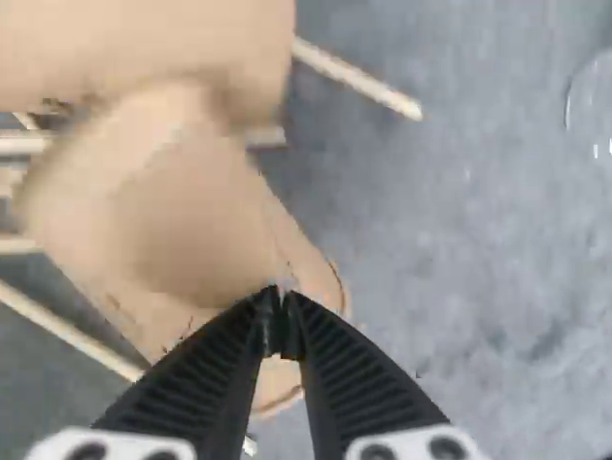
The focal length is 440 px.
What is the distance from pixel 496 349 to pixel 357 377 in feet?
0.598

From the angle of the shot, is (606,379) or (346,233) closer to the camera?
(346,233)

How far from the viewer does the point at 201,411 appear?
3.36 inches

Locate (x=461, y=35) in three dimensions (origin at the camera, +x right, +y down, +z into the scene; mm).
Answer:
(76, -95, 216)

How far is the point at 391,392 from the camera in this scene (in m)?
0.091

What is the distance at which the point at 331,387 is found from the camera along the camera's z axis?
9.3cm

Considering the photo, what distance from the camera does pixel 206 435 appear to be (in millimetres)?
80

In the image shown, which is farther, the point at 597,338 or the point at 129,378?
the point at 597,338

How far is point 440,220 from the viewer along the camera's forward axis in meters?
0.226

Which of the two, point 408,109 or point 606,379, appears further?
point 606,379

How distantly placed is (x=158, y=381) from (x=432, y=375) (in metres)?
0.181

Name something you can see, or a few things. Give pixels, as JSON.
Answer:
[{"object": "paper cup", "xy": [162, 221]}]

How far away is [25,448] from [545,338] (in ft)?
0.871

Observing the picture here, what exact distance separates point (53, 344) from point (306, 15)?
6.87 inches

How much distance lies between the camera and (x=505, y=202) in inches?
9.31

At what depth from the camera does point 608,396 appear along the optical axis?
27.7 centimetres

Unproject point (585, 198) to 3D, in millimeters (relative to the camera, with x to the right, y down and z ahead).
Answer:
(157, -18, 251)

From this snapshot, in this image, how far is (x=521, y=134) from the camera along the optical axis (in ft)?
0.765
